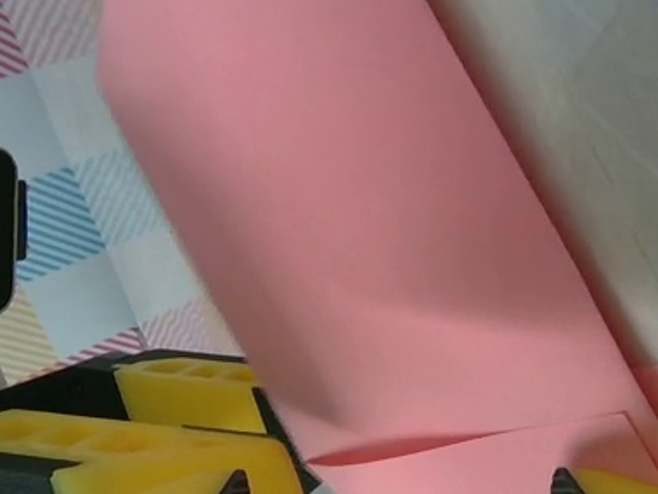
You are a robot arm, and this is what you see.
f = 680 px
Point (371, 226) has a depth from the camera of 104mm.
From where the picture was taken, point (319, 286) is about 120mm away.
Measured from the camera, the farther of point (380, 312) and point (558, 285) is point (380, 312).
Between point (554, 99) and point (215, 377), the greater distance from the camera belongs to point (215, 377).
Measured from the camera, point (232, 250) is 139mm away.
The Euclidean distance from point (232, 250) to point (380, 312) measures 41mm.
